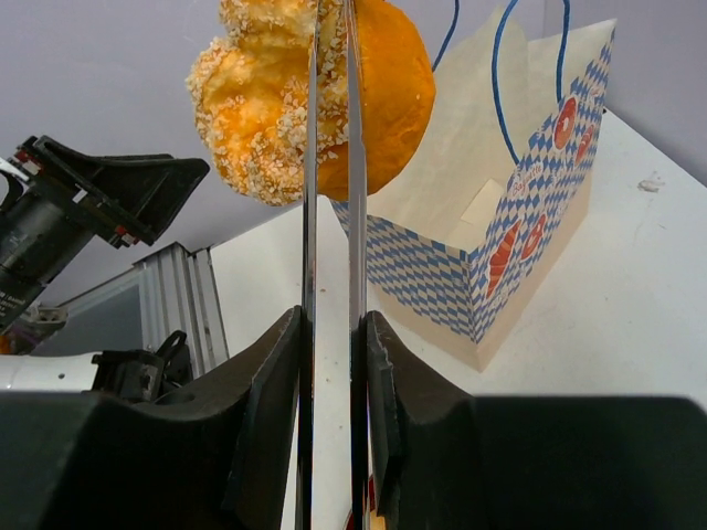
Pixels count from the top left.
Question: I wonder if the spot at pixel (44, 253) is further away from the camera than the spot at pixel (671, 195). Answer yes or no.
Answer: No.

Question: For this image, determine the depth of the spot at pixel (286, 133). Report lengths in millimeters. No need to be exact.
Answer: 184

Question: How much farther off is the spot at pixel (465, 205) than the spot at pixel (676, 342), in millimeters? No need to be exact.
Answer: 148

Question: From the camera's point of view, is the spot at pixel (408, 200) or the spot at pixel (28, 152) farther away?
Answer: spot at pixel (408, 200)

